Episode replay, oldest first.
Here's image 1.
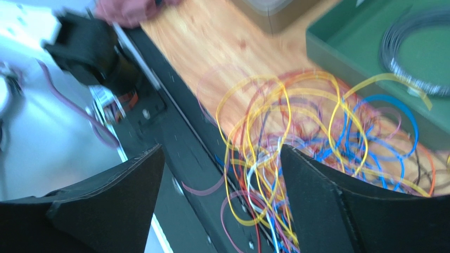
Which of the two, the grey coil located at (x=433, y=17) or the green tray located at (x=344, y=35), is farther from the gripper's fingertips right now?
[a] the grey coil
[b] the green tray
[a] the grey coil
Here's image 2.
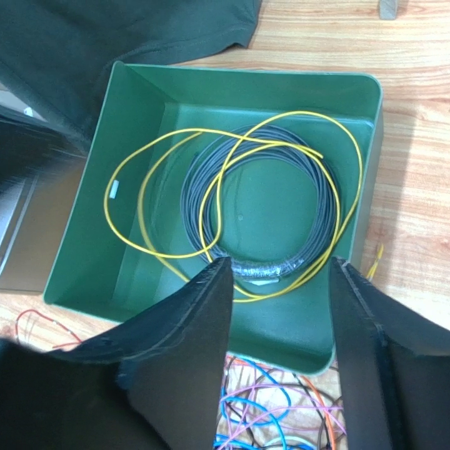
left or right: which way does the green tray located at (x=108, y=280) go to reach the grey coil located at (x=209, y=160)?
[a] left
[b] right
[b] right
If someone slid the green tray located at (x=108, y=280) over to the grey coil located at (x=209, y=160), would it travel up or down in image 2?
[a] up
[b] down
[a] up
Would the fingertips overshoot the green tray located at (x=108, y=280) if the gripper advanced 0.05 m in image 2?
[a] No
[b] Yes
[a] No
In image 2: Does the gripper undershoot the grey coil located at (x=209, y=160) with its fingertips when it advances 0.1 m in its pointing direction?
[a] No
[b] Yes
[b] Yes
